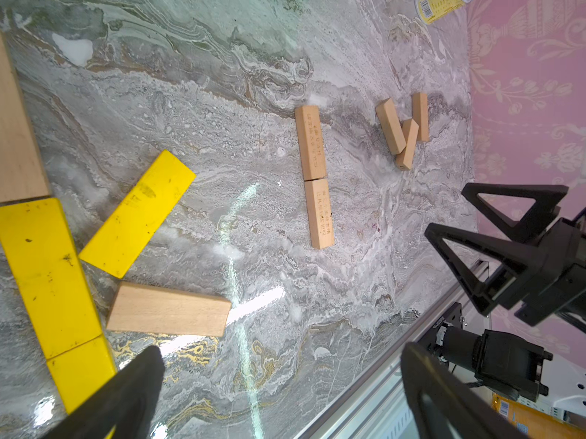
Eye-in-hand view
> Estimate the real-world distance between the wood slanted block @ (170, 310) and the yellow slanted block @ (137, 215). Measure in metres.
Straight-line distance, the wood slanted block @ (170, 310) to the yellow slanted block @ (137, 215): 0.073 metres.
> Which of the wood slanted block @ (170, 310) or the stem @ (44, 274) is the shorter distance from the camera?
Between the wood slanted block @ (170, 310) and the stem @ (44, 274), the one more in the foreground is the stem.
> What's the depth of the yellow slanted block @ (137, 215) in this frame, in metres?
The yellow slanted block @ (137, 215) is at a depth of 0.178 metres.
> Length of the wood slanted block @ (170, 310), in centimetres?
The longest visible dimension of the wood slanted block @ (170, 310) is 8.8 centimetres.
